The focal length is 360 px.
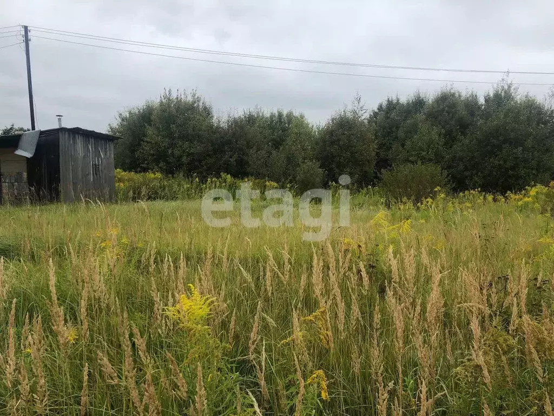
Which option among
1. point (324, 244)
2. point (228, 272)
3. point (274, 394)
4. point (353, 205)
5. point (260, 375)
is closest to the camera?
point (260, 375)

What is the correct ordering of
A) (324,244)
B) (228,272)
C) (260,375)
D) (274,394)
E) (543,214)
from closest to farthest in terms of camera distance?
(260,375), (274,394), (228,272), (324,244), (543,214)

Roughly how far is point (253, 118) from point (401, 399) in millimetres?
21094

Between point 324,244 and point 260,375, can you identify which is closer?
point 260,375

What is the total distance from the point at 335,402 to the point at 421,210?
5135 millimetres

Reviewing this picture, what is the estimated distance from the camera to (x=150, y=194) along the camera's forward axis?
11969 mm

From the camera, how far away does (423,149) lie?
18344mm

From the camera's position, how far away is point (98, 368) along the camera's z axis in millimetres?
1401

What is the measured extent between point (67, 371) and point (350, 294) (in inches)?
62.3

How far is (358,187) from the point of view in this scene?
55.9ft

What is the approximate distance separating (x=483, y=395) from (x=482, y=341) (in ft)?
0.69

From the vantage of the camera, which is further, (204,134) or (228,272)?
(204,134)

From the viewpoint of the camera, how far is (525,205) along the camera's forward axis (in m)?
6.39

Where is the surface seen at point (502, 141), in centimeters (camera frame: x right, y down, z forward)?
(1038, -305, 1634)

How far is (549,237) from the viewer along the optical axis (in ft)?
10.8

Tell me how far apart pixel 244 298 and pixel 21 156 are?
1141 centimetres

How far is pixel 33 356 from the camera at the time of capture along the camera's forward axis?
1.01 meters

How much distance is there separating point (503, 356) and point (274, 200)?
824 centimetres

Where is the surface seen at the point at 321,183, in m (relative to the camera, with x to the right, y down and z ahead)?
(1.74, -0.96, 13.85)

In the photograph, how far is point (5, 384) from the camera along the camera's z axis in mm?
1380

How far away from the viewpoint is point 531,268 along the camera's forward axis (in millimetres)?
2605

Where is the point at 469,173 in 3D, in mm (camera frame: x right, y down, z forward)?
(9248, -1647, 17047)

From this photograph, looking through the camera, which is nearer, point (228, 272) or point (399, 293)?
point (399, 293)
